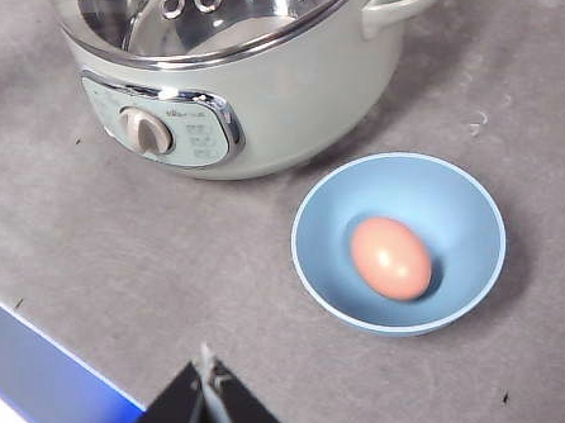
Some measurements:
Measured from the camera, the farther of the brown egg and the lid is the lid.
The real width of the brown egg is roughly 5.9 cm.
